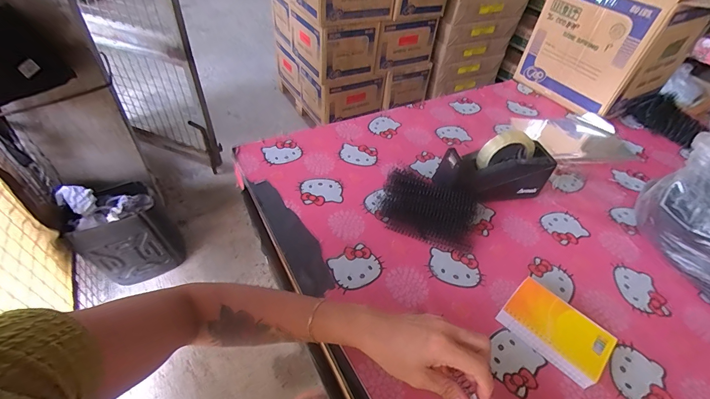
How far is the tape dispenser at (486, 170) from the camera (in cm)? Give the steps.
Endpoints: (433, 175), (556, 164)
Real size ~ 23.2 cm
Size in the image = sqrt((556 - 433)**2 + (175 - 164)**2) = 123 px
Focal length ~ 350 px
Depth = focal length * real size / size in the image = 350 * 23.2 / 123 = 66.0 cm
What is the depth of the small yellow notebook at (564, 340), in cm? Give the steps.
Endpoints: (510, 296), (605, 367)
Real size ~ 16.4 cm
Size in the image = sqrt((605 - 510)**2 + (367 - 296)**2) = 119 px
Depth = focal length * real size / size in the image = 350 * 16.4 / 119 = 48.2 cm
